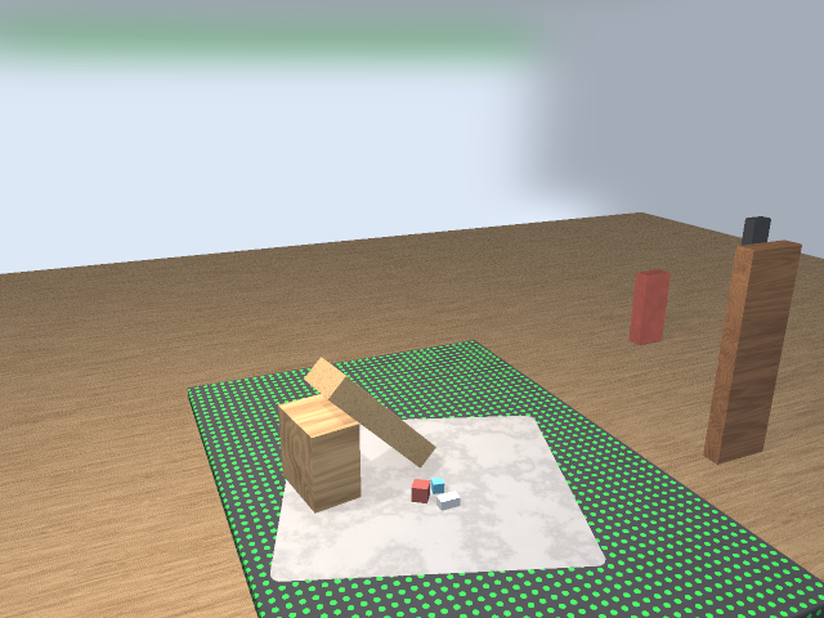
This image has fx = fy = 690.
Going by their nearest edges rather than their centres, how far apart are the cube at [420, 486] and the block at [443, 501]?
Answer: 1.4 centimeters.
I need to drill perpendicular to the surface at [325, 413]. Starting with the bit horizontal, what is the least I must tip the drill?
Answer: 90°.
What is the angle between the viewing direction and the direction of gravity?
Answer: 71°.
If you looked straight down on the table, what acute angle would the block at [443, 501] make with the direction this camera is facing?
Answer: 66°.
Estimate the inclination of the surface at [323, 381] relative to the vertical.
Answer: 46°.
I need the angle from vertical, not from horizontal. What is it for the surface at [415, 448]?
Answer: 0°.
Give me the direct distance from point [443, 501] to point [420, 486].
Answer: 4.6 centimeters.
